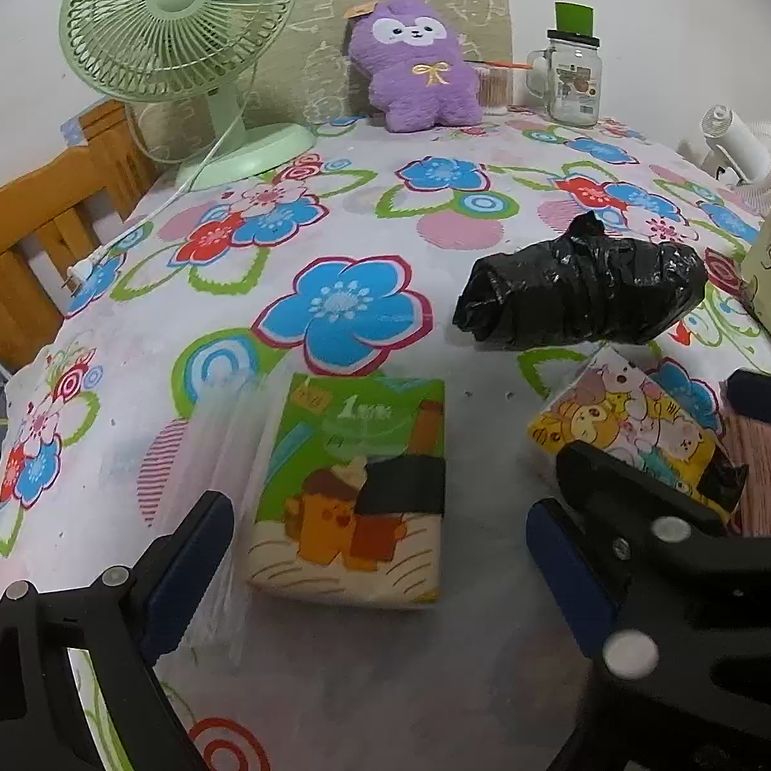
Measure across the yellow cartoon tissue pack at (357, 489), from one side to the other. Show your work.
Physical size ≈ 5.0 cm
Edge pixels: (265, 483), (444, 495)
Size in the image = sqrt((444 - 265)^2 + (495 - 483)^2) = 179 px
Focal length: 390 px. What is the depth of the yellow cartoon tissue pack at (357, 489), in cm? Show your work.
Depth = focal length * physical size / size in the image = 390 * 5.0 / 179 = 10.9 cm
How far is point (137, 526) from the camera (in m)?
0.127
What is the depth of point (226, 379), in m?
0.169
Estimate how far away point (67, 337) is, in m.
0.218
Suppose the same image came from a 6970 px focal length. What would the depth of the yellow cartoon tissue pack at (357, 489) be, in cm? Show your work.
Depth = focal length * physical size / size in the image = 6970 * 5.0 / 179 = 194.7 cm
